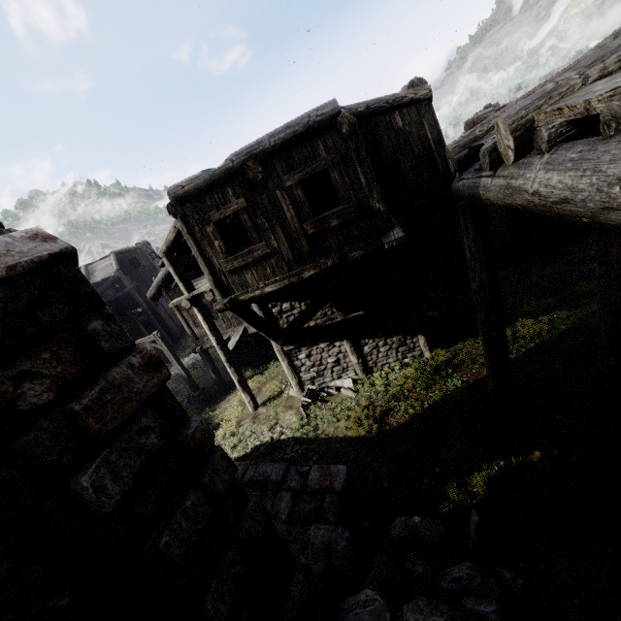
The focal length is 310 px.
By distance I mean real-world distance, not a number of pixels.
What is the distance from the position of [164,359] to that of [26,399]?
26116mm

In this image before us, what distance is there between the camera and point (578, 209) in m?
2.03

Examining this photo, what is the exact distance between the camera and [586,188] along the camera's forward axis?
192cm

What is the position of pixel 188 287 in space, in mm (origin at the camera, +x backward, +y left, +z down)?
(-10828, 4247, -795)

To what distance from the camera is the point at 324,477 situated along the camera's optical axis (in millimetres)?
6480

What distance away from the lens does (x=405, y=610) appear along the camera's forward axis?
3.91 metres

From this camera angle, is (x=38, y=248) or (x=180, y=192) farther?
(x=180, y=192)

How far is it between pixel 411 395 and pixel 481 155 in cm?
734

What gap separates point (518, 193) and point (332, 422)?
837cm

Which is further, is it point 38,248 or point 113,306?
point 113,306

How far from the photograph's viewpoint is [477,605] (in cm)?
379

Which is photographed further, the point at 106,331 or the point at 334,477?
the point at 334,477

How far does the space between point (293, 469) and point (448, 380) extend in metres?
5.11

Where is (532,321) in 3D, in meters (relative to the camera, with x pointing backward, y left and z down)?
(-9.91, -7.08, 0.36)

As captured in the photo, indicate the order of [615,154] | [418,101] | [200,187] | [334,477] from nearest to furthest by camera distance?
[615,154]
[334,477]
[200,187]
[418,101]

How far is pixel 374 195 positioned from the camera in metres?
7.01

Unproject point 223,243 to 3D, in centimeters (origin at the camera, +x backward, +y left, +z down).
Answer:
(-779, 218, -169)

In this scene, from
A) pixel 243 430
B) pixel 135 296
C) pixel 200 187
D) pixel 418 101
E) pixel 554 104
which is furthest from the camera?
pixel 135 296

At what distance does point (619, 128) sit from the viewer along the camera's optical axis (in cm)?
182

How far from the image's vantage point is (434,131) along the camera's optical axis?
27.6 ft

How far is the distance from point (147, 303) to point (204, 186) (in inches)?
995

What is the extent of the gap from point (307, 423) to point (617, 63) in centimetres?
1003

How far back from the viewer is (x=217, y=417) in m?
13.3
